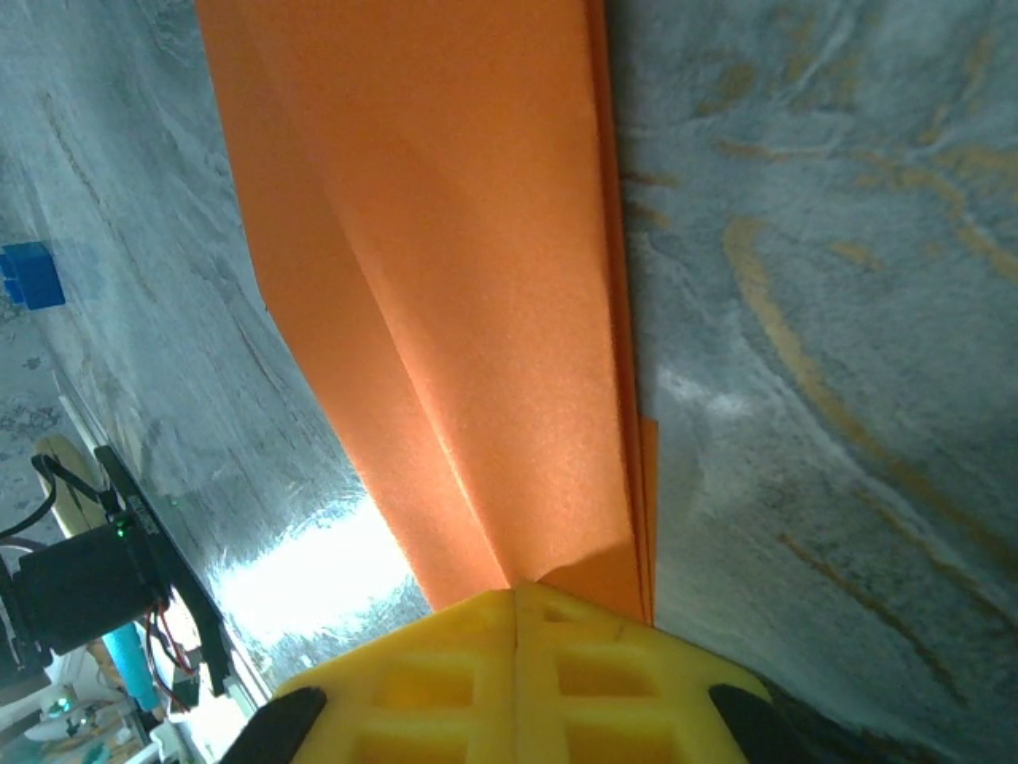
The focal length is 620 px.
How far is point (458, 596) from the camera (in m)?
0.110
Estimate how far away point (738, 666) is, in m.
0.067
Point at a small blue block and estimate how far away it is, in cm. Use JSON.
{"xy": [29, 271], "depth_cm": 36.2}
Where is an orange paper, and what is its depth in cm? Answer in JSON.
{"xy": [422, 147], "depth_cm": 7.7}
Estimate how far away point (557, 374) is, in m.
0.072
